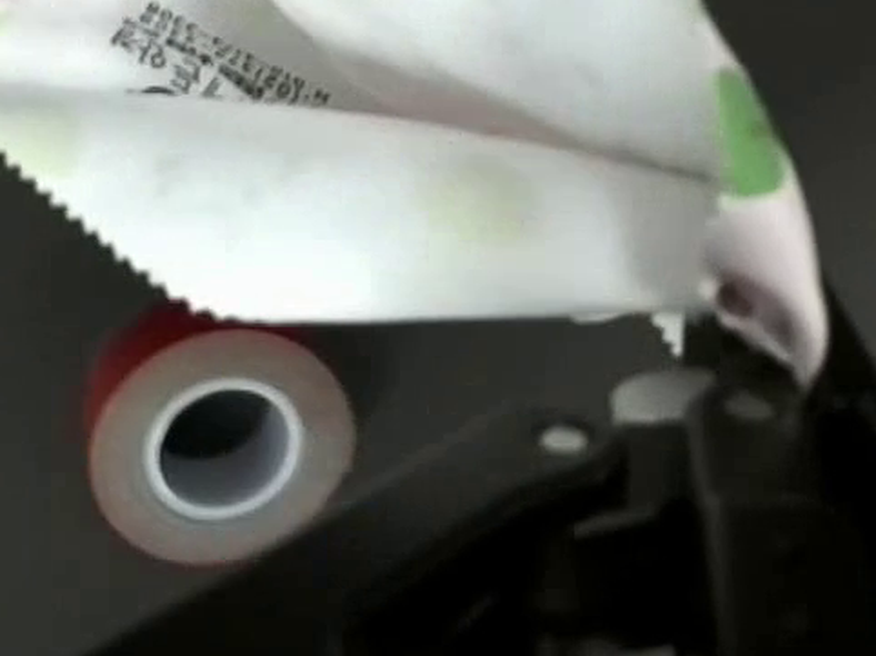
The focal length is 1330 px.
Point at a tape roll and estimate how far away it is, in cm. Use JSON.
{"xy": [220, 417], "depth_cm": 28.5}
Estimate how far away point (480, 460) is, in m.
0.118
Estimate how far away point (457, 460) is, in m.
0.118
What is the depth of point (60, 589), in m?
0.296
